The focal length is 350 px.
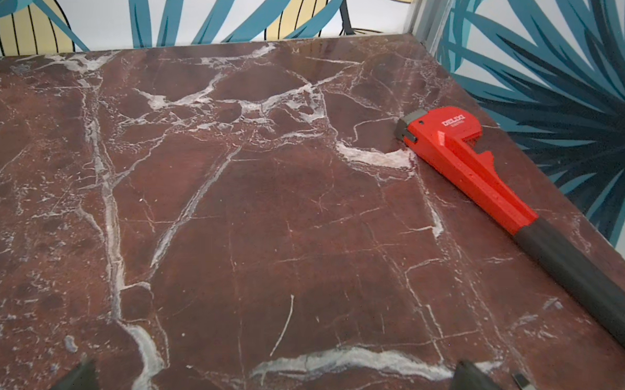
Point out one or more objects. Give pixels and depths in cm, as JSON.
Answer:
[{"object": "red pipe wrench", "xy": [464, 157], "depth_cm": 28.3}]

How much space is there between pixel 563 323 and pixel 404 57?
0.936 ft

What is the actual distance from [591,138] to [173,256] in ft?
1.13

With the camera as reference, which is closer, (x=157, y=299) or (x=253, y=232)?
(x=157, y=299)

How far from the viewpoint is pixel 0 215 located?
212 mm

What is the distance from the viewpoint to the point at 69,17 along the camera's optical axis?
1.149 feet

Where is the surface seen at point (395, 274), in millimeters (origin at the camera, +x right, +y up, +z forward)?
(50, -46, 228)

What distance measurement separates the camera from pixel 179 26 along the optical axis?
1.294 feet

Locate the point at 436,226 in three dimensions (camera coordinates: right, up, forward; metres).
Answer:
(0.084, -0.020, 0.257)

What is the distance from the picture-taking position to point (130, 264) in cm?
20.5

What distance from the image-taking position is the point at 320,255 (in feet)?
0.75

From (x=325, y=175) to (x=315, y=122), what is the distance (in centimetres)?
6.1

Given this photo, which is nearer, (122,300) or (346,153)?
(122,300)

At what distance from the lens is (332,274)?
22.2 cm

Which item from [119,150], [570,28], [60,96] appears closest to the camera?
[119,150]

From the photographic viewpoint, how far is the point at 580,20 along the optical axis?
0.31 metres

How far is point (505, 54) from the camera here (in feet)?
1.26

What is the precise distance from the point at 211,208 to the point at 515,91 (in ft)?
1.07
